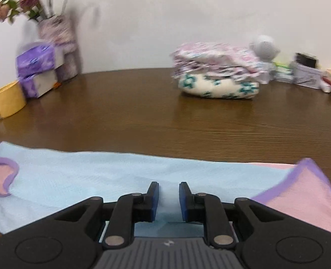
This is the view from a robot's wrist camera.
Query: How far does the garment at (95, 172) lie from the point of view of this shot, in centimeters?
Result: 19.6 centimeters
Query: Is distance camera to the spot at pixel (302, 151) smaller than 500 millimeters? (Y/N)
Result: Y
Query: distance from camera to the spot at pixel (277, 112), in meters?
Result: 0.295 meters
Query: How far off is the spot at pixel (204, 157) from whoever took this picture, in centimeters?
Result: 21.3 centimeters
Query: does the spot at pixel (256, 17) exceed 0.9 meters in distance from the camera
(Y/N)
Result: N
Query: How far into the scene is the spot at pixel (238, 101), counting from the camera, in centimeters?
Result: 33.8 centimeters
